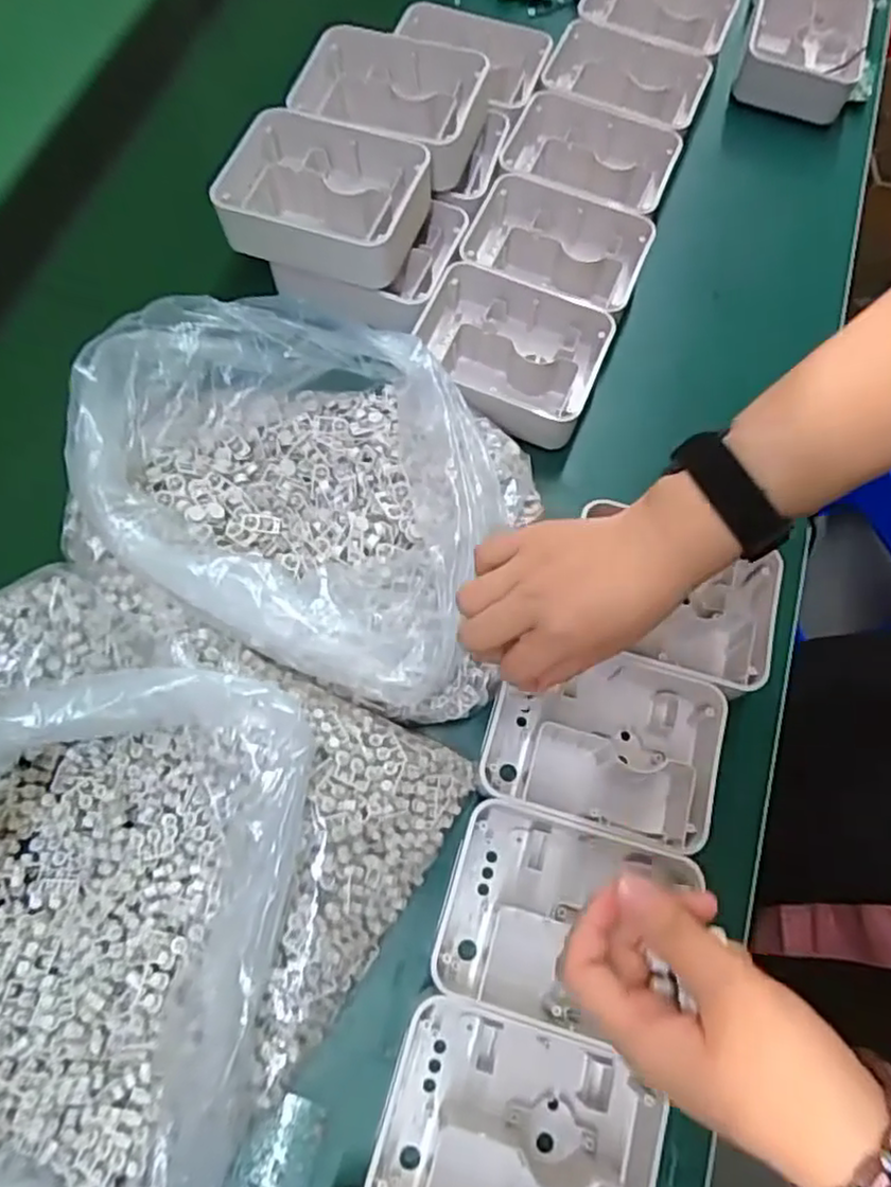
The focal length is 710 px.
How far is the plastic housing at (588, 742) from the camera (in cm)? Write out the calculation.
Endpoints: (494, 703), (718, 773)
Actual span ≈ 14.0 cm
Apparent span = sqrt((718 - 494)^2 + (773 - 703)^2) = 235 px
Distance from the camera = focal length * actual span / apparent span = 710 * 14.0 / 235 = 42.3 cm
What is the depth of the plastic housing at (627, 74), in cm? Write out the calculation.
Endpoints: (555, 49), (702, 97)
Actual span ≈ 12.9 cm
Apparent span = sqrt((702 - 555)^2 + (97 - 49)^2) = 155 px
Distance from the camera = focal length * actual span / apparent span = 710 * 12.9 / 155 = 59.1 cm
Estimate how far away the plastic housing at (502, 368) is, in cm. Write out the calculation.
Endpoints: (419, 318), (592, 391)
Actual span ≈ 13.5 cm
Apparent span = sqrt((592 - 419)^2 + (391 - 318)^2) = 188 px
Distance from the camera = focal length * actual span / apparent span = 710 * 13.5 / 188 = 51.0 cm
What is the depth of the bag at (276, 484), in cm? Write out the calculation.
Endpoints: (68, 384), (535, 516)
Actual span ≈ 29.4 cm
Apparent span = sqrt((535 - 68)^2 + (516 - 384)^2) = 485 px
Distance from the camera = focal length * actual span / apparent span = 710 * 29.4 / 485 = 43.0 cm
